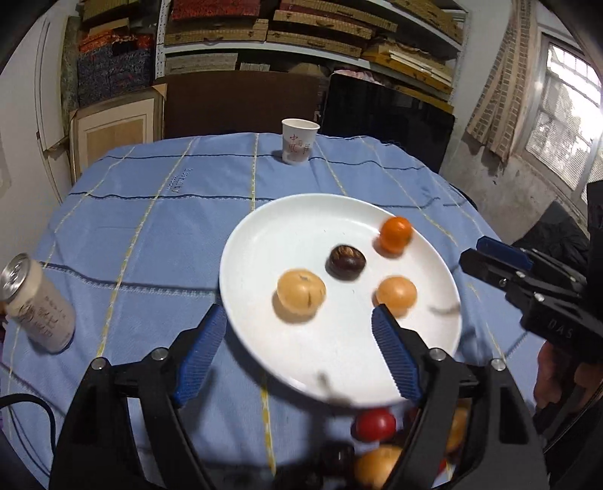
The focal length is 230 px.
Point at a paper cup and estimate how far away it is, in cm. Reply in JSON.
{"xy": [298, 131], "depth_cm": 38.6}
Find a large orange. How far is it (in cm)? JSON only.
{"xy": [396, 230], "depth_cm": 26.0}
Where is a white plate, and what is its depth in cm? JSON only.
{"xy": [327, 356], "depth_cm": 18.0}
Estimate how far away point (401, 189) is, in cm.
45.3
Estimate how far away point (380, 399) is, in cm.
13.0
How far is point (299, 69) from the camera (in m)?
1.017
